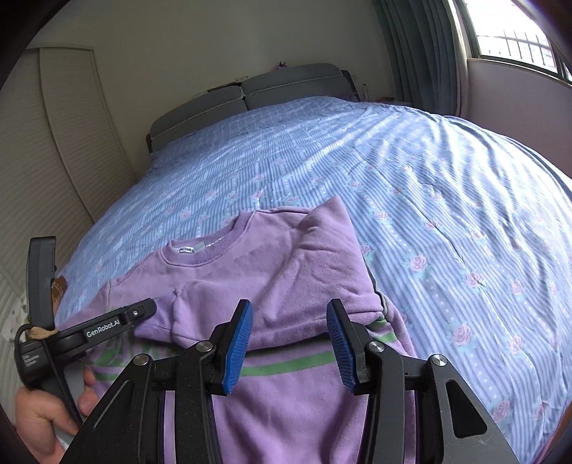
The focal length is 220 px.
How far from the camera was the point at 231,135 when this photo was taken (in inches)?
42.79

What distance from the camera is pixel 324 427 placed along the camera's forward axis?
4.73 inches

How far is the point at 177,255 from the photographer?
295mm

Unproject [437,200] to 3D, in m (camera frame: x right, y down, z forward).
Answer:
(0.213, -0.065, 0.260)

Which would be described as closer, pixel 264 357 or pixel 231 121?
pixel 264 357

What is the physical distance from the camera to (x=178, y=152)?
3.962 ft

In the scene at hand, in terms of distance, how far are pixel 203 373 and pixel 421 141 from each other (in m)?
0.578

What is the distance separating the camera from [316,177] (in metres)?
0.369

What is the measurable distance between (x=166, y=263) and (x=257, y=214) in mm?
156

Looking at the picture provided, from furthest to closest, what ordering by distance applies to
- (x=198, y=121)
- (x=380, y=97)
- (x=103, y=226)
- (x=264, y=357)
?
(x=380, y=97)
(x=198, y=121)
(x=103, y=226)
(x=264, y=357)

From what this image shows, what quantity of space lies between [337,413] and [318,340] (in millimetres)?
65

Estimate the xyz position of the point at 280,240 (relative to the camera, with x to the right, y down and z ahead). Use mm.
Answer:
(-10, -6, 266)

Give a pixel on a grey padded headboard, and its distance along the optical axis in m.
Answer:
(250, 96), 1.496 m

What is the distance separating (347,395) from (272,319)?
0.284 ft

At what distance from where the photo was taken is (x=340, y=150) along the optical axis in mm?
440

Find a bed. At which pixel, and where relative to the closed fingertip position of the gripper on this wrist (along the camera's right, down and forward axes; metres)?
(410, 171), offset (0.212, -0.167, 0.199)

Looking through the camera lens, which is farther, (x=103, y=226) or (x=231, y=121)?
(x=231, y=121)

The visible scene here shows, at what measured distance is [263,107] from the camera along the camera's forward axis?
1.400 m

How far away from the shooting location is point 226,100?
1487 millimetres
